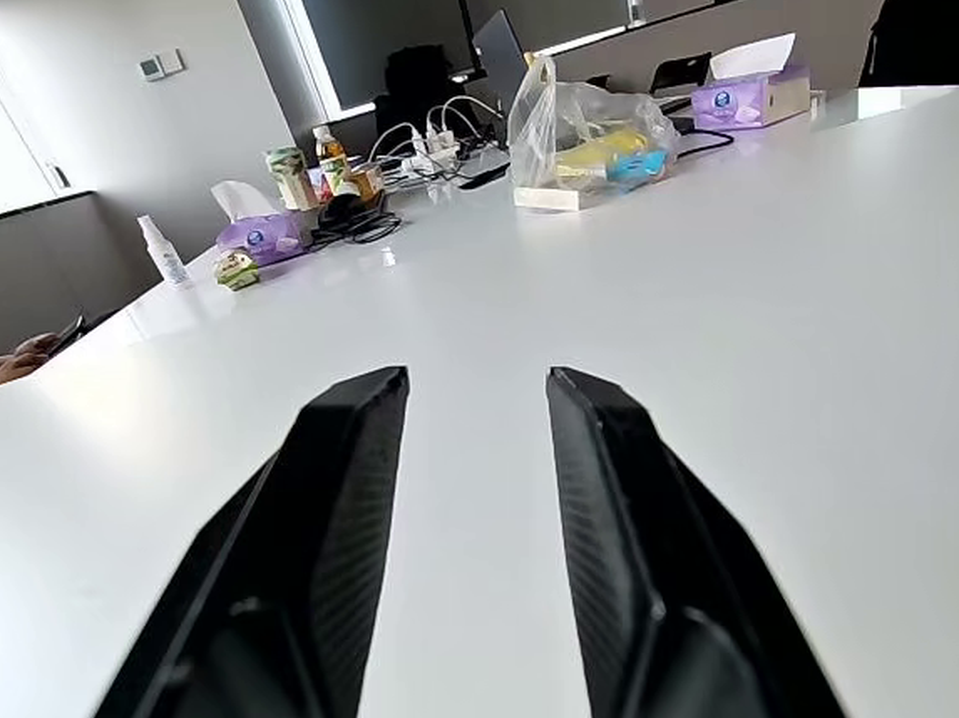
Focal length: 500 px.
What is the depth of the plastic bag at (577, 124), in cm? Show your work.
Real size ≈ 20.3 cm
Edges: (509, 120), (676, 132)
Size in the image = √((676 - 509)² + (132 - 120)²) = 167 px
Depth = focal length × real size / size in the image = 500 × 20.3 / 167 = 60.8 cm
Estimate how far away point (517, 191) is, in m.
0.61
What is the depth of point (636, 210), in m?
0.50
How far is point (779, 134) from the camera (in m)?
0.60
